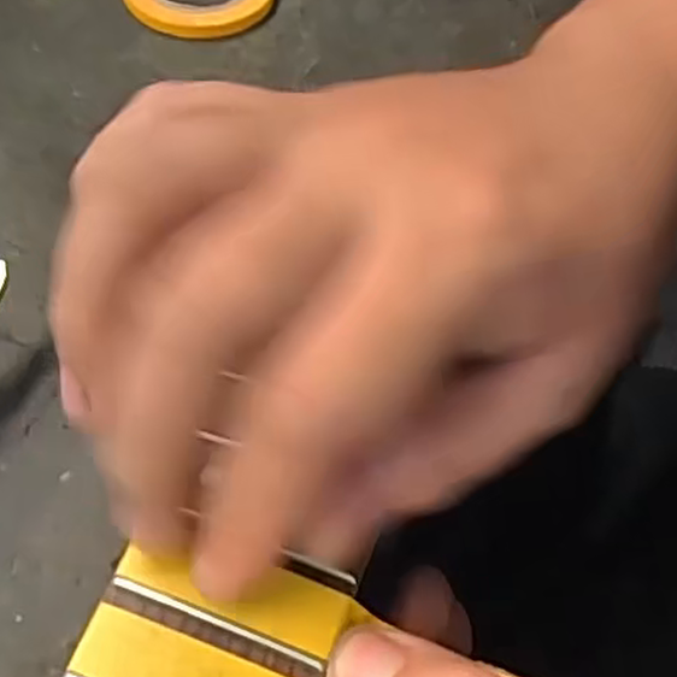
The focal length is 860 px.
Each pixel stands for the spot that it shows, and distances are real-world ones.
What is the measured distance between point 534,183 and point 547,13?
22.2cm

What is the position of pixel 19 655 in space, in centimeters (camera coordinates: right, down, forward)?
(-7.5, 7.5, 19.9)

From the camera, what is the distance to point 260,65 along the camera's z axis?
1.052 ft

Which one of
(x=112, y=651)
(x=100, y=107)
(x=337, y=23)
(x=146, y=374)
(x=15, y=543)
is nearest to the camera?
(x=146, y=374)

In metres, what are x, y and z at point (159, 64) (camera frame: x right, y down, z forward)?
(-0.066, -0.101, 0.320)

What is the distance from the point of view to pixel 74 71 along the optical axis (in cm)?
31.1

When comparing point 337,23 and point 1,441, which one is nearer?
point 1,441

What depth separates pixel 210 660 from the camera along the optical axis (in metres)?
0.18

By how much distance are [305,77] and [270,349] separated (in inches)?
7.81

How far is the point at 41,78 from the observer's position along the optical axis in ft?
1.01

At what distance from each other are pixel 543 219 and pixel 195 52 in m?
0.20

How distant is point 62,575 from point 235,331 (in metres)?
0.10

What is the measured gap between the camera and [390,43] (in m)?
0.34

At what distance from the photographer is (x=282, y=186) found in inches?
6.51

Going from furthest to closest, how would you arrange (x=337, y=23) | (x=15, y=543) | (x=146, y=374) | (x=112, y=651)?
1. (x=337, y=23)
2. (x=15, y=543)
3. (x=112, y=651)
4. (x=146, y=374)

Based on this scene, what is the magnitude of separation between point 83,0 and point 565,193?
23.6 cm

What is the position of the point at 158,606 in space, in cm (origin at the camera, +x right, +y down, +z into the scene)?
(-3.8, 5.7, 18.2)

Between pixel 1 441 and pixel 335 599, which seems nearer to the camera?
pixel 335 599

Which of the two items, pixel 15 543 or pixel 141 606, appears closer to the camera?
pixel 141 606

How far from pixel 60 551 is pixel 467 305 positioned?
125 millimetres

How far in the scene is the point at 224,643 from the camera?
0.589 ft

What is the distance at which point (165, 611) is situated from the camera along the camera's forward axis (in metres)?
0.18

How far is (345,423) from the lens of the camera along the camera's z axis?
0.16 m
